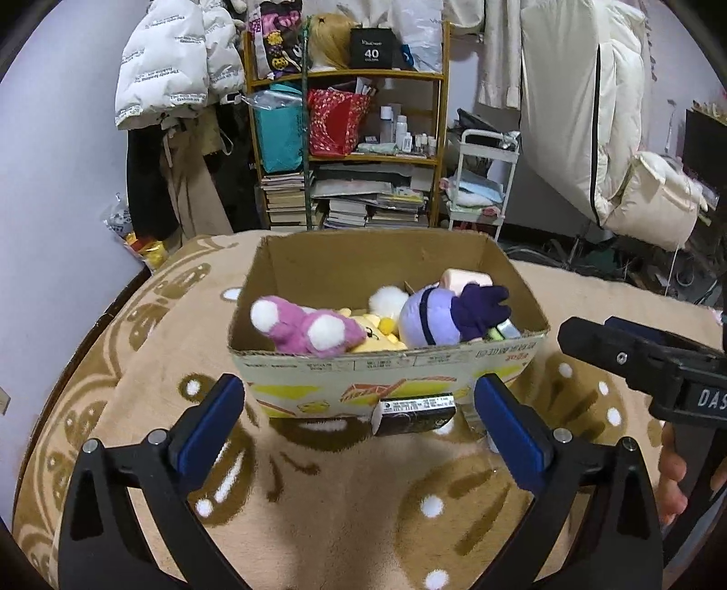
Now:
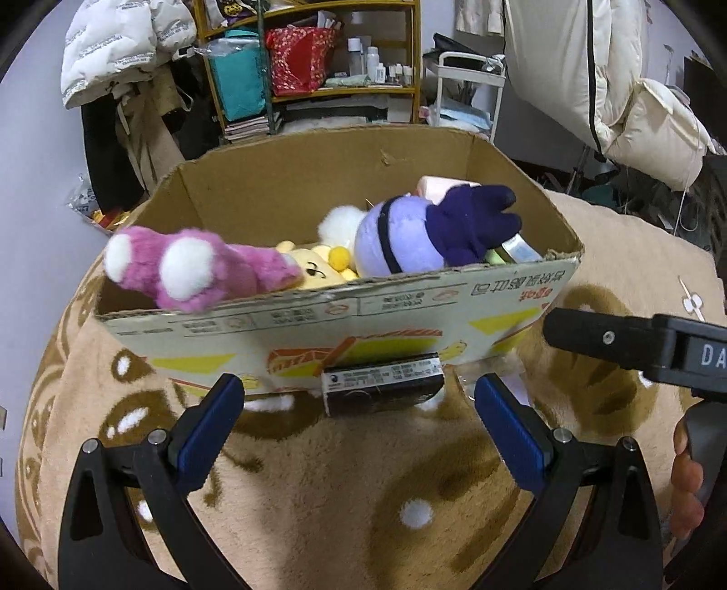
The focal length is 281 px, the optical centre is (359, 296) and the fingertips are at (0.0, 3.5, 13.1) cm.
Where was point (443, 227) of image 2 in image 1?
[461, 313]
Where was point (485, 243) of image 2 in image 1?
[486, 324]
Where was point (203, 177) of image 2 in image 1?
[285, 251]
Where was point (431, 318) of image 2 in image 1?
[452, 370]
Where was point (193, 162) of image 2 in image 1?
[280, 237]
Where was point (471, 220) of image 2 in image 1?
[479, 309]
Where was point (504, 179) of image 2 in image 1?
[504, 276]
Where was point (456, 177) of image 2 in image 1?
[471, 270]
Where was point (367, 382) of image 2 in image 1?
[408, 408]
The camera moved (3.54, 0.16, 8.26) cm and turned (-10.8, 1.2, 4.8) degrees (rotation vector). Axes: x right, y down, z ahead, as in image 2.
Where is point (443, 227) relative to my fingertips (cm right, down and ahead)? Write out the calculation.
Same point in image 1: (461, 313)
Lens distortion: too large to triangulate
Estimated depth ≈ 13.7 cm
Right of the camera ≈ 4.3 cm
Down from the camera ≈ -3.5 cm
From the fingertips = (right, down, depth) - fingertips = (4.3, -3.5, 13.7) - (0.0, 3.5, 13.1) = (4.3, -7.0, 0.6) cm
Between the fingers? no
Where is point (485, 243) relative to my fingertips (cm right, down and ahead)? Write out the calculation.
Same point in image 1: (486, 324)
Lens distortion: too large to triangulate
Estimated depth ≈ 12.7 cm
Right of the camera ≈ 6.2 cm
Down from the camera ≈ -2.6 cm
From the fingertips = (right, down, depth) - fingertips = (6.2, -2.6, 12.7) - (0.0, 3.5, 13.1) = (6.2, -6.1, -0.4) cm
Between the fingers? no
